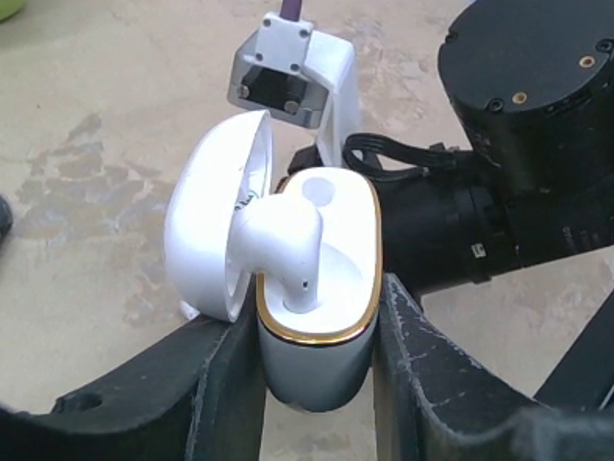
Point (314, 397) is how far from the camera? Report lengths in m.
0.115 m.
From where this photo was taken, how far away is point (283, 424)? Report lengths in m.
0.327 m.
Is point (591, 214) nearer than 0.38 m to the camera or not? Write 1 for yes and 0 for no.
1
